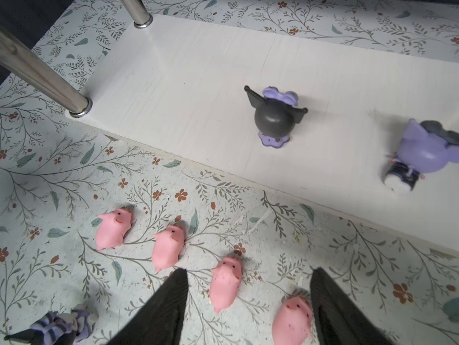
Still short of the black-headed toy at pixel [274, 116] after the jaws advance 20 cm straight ahead?
no
whats the distance to the lilac toy at pixel [425, 149] from the gripper fingers
In centimeters, please. Just the number.
16.5
What is the remaining forward travel for the fingers to reach the pink pig at pixel [225, 283] in centimeters? Just the number.
6.8
